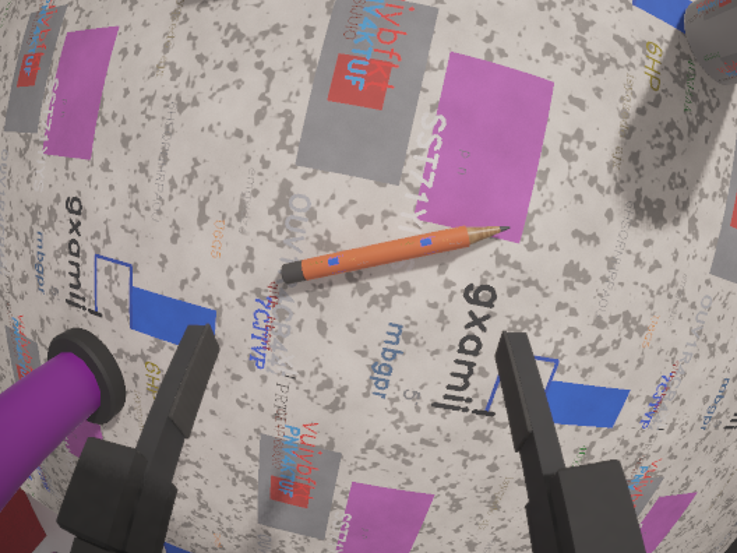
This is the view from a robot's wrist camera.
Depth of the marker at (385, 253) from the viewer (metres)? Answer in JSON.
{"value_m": 0.227}

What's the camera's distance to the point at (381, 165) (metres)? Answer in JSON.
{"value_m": 0.228}

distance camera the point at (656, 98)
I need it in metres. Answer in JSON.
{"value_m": 0.198}

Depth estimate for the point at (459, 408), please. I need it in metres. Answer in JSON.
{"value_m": 0.263}

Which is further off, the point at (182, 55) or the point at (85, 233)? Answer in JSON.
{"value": "point at (85, 233)"}

